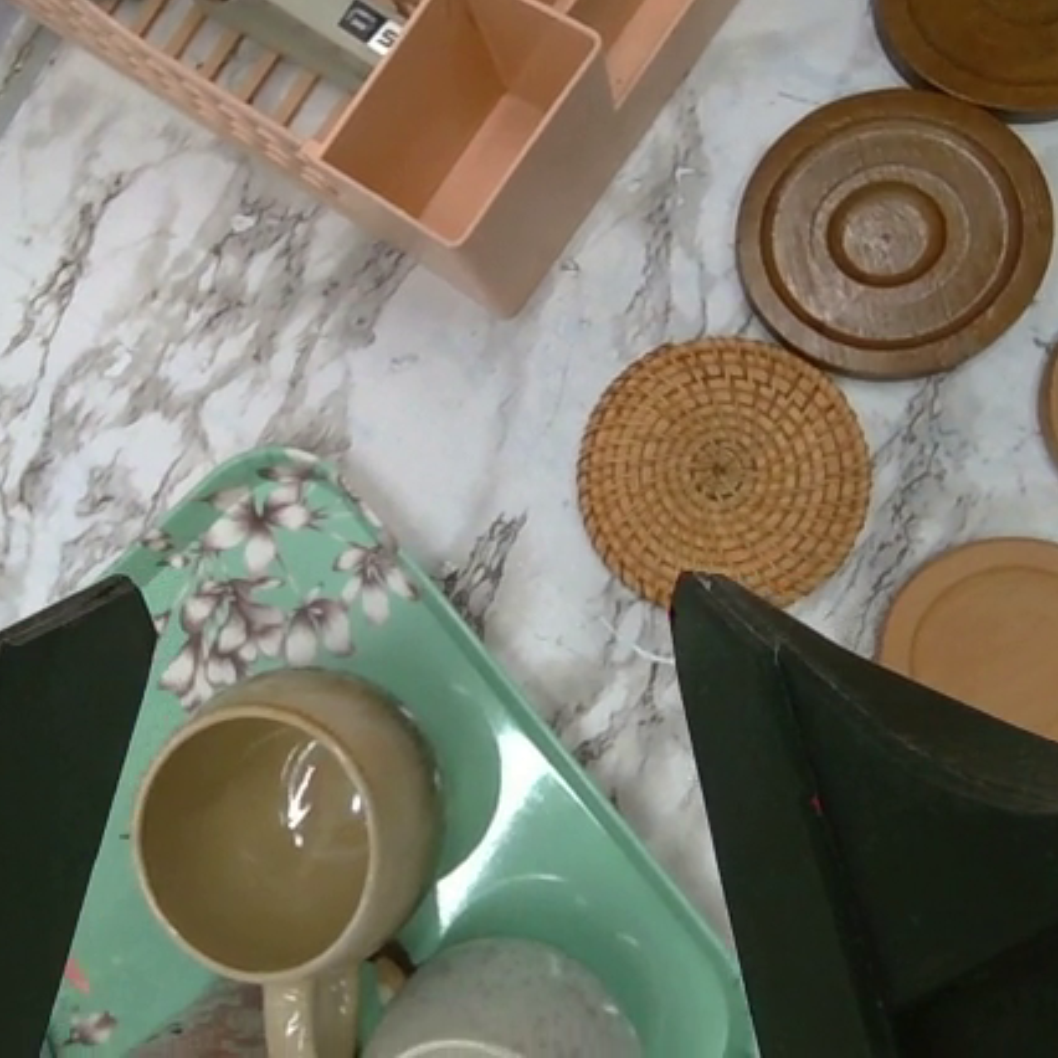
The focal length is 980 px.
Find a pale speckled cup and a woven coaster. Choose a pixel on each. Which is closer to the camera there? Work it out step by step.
Pale speckled cup: at (500, 997), depth ≈ 29.9 cm
Woven coaster: at (726, 463), depth ≈ 36.6 cm
Depths: 29.9 < 36.6
Closer: pale speckled cup
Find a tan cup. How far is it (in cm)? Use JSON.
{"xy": [289, 808], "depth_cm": 38.0}
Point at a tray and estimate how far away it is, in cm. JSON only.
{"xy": [542, 865], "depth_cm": 36.6}
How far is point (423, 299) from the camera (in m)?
0.411
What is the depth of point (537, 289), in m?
0.399
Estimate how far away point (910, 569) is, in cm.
35.0
